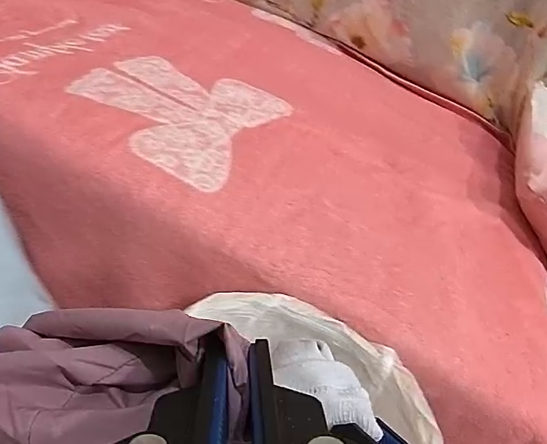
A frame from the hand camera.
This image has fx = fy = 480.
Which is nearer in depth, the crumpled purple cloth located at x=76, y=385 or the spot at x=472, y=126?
The crumpled purple cloth located at x=76, y=385 is closest.
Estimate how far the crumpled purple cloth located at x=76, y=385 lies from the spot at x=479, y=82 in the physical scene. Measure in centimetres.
Straight line: 98.0 cm.
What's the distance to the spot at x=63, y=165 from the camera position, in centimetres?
Roughly 43.2 cm.
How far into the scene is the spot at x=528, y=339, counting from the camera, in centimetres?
49.8 cm or so.
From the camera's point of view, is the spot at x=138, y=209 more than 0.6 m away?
No.
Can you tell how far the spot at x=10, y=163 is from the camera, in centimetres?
About 44.8 cm.
